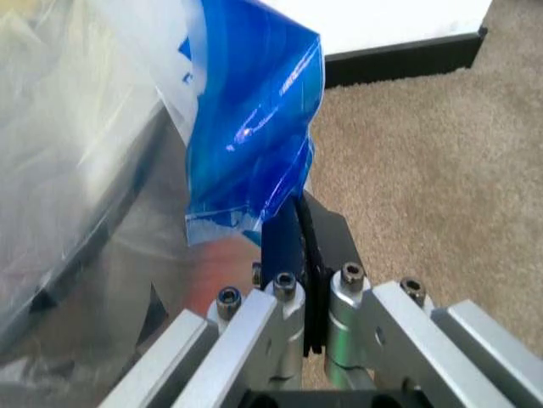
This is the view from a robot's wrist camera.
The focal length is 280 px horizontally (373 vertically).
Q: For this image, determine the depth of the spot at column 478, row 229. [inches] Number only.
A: 14.2
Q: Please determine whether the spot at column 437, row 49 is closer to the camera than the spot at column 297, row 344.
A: no
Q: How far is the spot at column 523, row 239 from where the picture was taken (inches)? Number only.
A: 13.7
